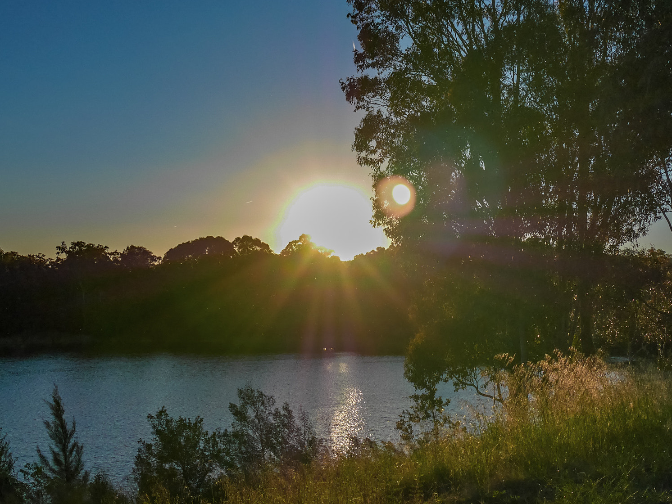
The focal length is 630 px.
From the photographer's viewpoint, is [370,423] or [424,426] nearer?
[424,426]

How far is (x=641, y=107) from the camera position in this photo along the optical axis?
10948 mm

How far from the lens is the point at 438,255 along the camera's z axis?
16.2 m

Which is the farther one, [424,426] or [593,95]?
[424,426]

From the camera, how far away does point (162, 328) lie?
70834 millimetres

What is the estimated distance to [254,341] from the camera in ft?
210

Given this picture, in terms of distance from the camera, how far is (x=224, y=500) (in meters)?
7.05

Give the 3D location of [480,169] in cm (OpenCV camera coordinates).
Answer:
(366, -209, 1565)

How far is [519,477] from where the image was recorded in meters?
5.44

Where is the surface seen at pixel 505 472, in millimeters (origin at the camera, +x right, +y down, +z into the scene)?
(1484, 1925, 5558)

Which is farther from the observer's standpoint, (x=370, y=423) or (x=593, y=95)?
(x=370, y=423)

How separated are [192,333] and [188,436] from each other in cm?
5244

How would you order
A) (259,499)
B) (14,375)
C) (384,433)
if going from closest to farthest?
(259,499) < (384,433) < (14,375)

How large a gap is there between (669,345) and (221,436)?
16.8m

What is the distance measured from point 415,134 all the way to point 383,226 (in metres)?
2.60

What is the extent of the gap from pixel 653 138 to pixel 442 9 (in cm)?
691

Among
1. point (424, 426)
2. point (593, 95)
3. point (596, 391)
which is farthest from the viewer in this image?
point (424, 426)

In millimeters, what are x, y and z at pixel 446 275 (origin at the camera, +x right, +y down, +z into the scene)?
(2963, 627, 16776)

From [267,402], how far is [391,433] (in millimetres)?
5266

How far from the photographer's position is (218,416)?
2880cm

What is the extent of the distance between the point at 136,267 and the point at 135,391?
45999mm

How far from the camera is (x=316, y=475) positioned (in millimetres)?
6490

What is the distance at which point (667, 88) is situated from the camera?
10838 mm
